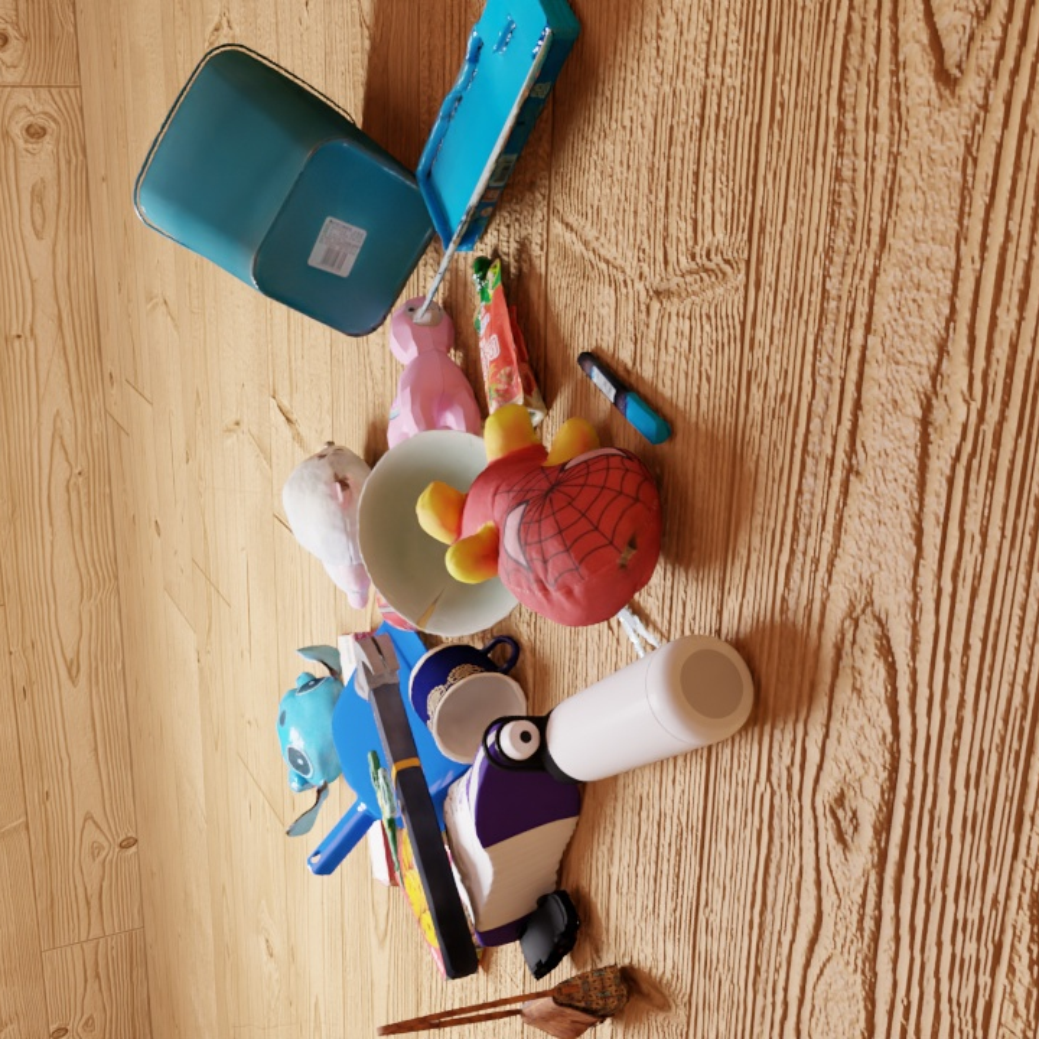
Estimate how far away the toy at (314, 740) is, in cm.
156.8
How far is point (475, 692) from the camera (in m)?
1.11
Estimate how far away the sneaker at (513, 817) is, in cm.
111.4
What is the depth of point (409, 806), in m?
1.15
